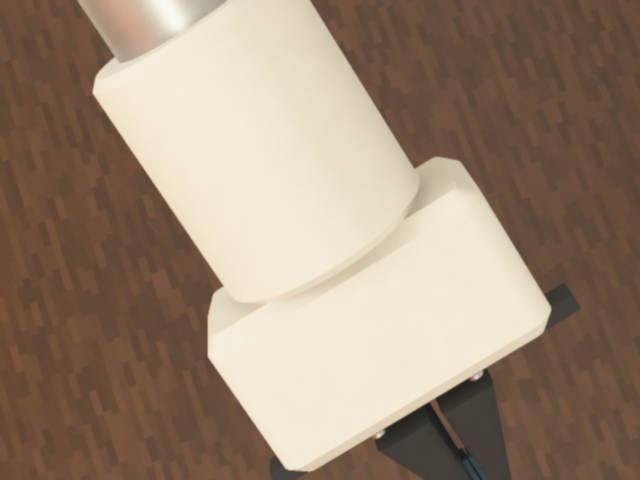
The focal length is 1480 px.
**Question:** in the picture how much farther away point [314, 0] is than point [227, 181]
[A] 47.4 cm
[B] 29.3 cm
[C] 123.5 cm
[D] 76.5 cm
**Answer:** C

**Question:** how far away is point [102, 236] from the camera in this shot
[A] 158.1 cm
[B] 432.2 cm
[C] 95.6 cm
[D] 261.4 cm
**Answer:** A

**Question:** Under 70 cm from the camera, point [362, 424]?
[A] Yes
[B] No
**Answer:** A

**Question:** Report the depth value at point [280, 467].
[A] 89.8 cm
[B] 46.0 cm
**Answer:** B

